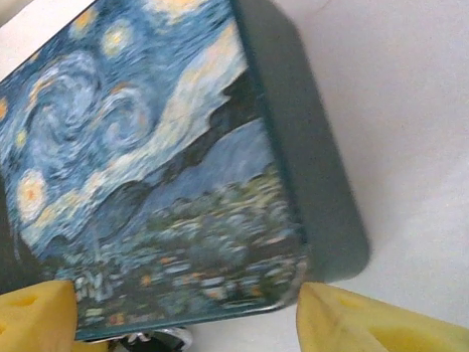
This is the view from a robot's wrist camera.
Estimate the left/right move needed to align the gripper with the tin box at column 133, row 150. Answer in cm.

It's 1.8 centimeters to the left.

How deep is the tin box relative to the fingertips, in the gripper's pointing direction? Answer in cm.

Close to 5.4 centimeters.

